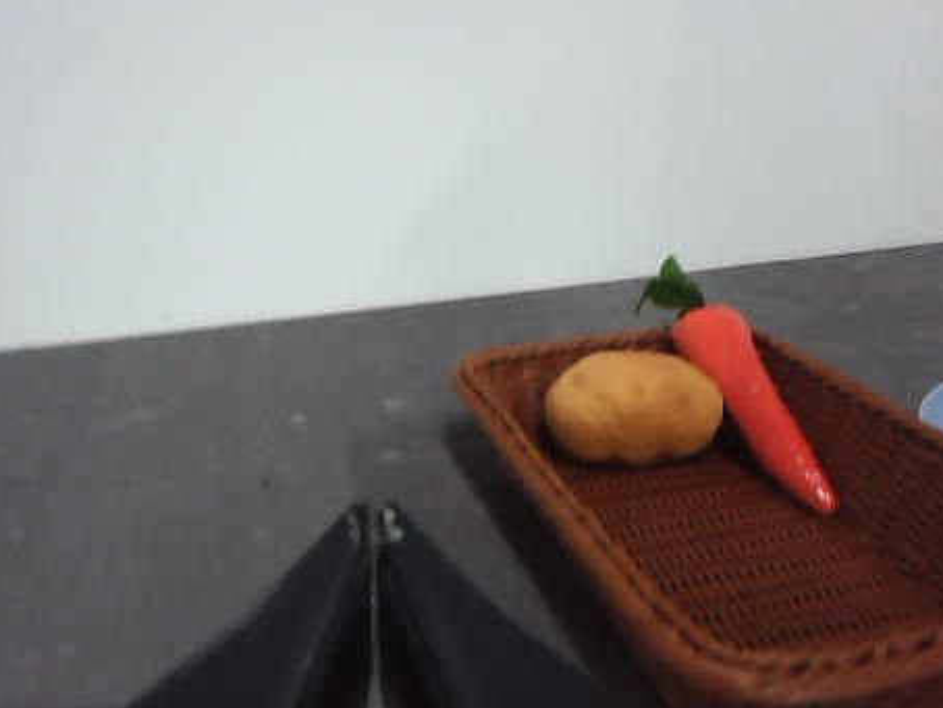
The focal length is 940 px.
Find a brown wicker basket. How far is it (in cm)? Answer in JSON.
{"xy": [752, 601], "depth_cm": 40.4}
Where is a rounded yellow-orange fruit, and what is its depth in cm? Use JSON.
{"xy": [628, 405], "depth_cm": 49.1}
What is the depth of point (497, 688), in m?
0.082
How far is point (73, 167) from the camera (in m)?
0.712
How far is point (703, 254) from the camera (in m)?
0.863
